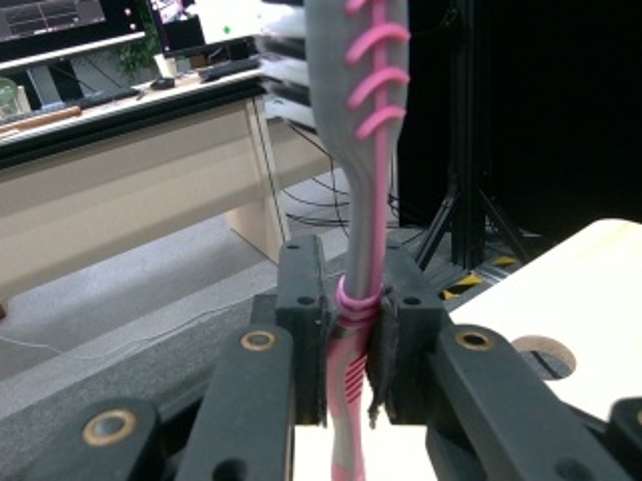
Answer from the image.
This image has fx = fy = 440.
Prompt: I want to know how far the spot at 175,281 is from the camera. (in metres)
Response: ~1.820 metres

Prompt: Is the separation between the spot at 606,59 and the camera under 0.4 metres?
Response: no

